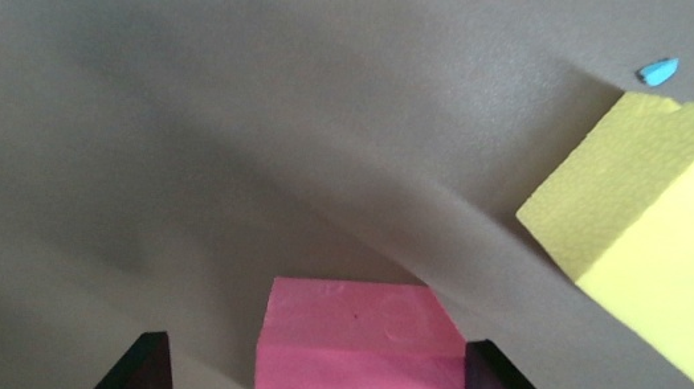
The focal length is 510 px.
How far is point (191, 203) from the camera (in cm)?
19.3
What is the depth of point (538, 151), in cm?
18.4
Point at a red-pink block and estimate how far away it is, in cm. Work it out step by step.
Pixel: (359, 367)
Endpoints: (256, 371), (462, 371)
Size in the image = 462 − 256 = 206 px
True size ≈ 5.6 cm
Depth = focal length × true size / size in the image = 510 × 5.6 / 206 = 13.9 cm
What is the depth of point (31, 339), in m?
0.206
